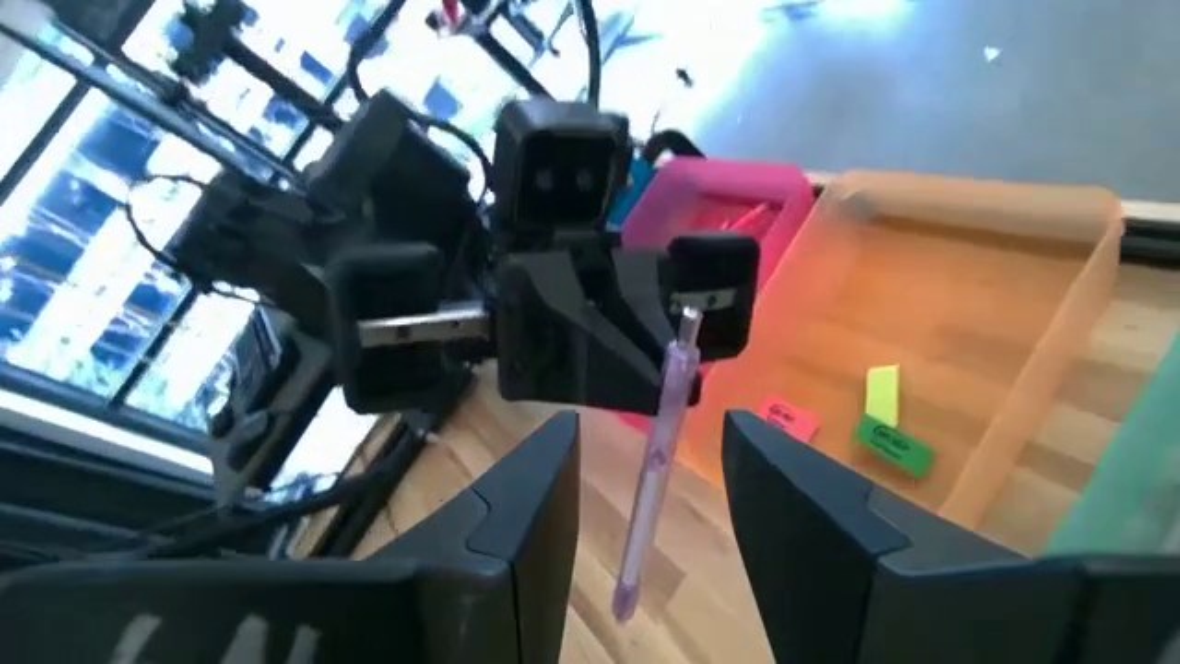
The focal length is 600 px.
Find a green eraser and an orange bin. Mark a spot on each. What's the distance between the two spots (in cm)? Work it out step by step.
Green eraser: pixel (898, 449), depth: about 38.1 cm
Orange bin: pixel (944, 277), depth: about 42.9 cm
Gap in the image plane: about 12.8 cm
Depth gap = 42.9 - 38.1 = 4.8 cm
Distance = sqrt(gap in the image plane^2 + depth gap^2) = sqrt(12.8^2 + 4.8^2) = 13.7 cm
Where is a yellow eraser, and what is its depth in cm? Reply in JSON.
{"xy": [882, 384], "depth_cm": 41.5}
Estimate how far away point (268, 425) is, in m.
1.05
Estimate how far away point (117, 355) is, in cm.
308.2
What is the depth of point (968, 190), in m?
0.39
